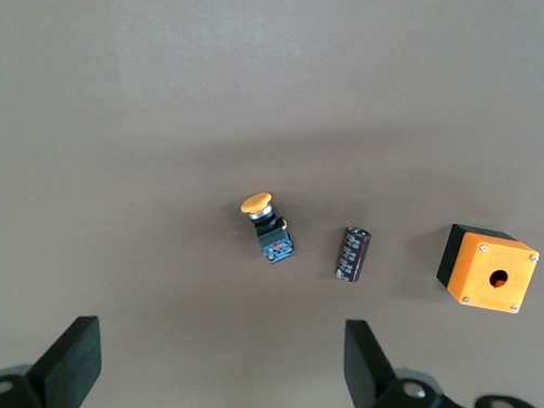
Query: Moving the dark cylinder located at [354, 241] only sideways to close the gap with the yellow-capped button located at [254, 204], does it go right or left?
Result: Left.
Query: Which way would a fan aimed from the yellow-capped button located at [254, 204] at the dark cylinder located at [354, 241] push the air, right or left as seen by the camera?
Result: Right.
